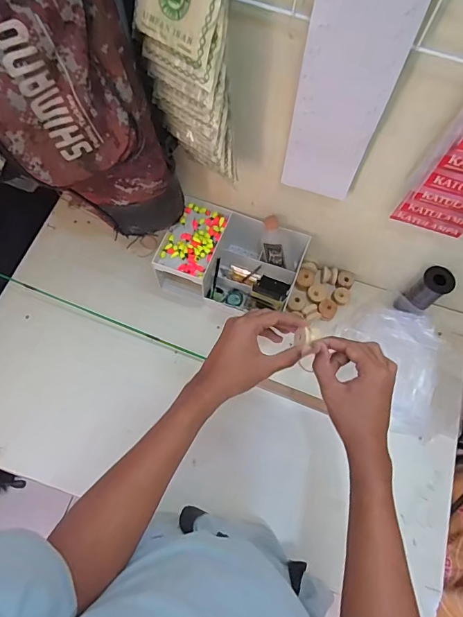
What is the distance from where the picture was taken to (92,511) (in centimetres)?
36.6

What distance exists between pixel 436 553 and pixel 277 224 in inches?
21.78

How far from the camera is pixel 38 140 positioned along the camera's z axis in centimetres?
42.9

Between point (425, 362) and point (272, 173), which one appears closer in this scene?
point (272, 173)

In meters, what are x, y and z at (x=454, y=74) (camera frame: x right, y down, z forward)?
(0.214, -0.225, 0.387)

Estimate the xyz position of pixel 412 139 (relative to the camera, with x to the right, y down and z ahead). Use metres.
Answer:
(0.211, -0.196, 0.468)

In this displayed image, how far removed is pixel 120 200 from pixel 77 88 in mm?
193

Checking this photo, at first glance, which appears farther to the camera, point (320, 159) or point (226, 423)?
point (226, 423)

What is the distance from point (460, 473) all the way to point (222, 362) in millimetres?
1000

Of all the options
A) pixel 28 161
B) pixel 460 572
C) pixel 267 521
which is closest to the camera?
pixel 28 161

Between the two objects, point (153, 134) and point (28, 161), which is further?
point (153, 134)

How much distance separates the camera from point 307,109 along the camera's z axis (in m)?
0.452

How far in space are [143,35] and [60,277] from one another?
0.459 metres

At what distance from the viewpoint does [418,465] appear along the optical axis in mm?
632

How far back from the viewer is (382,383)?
0.411 meters

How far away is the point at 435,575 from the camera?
58.0cm

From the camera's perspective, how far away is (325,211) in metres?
0.634

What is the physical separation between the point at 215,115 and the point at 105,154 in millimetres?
140

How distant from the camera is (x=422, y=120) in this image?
0.444 meters

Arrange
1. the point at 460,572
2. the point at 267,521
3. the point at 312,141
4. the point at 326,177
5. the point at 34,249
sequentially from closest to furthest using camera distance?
the point at 312,141 < the point at 326,177 < the point at 267,521 < the point at 34,249 < the point at 460,572

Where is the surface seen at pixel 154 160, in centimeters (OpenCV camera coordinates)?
(-10.2, -19.4, 52.9)

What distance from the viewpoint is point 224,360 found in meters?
0.434

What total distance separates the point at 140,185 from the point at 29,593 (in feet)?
1.504
